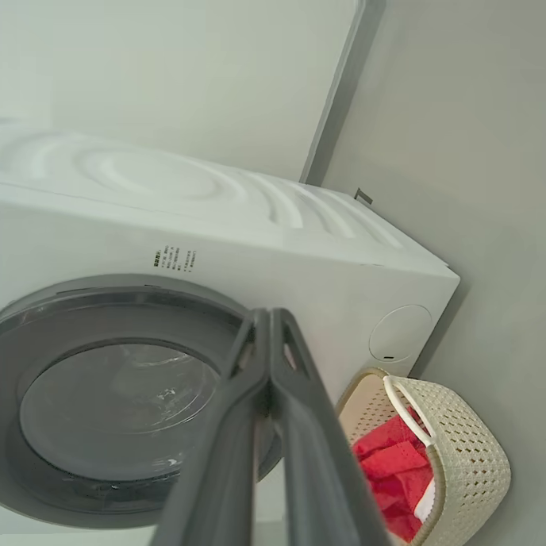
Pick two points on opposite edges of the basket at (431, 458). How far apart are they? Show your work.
Real size ≈ 17.7 cm
Edges: (395, 377), (467, 539)
Apparent size = √((467 − 395)² + (539 − 377)²) = 177 px
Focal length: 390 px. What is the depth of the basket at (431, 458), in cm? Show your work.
Distance from the camera = focal length × real size / apparent size = 390 × 17.7 / 177 = 39.0 cm
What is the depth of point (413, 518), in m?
0.42
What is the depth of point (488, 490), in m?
0.38
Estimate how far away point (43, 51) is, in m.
0.74
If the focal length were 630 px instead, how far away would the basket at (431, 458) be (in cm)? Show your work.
Distance from the camera = focal length × real size / apparent size = 630 × 17.7 / 177 = 63.0 cm
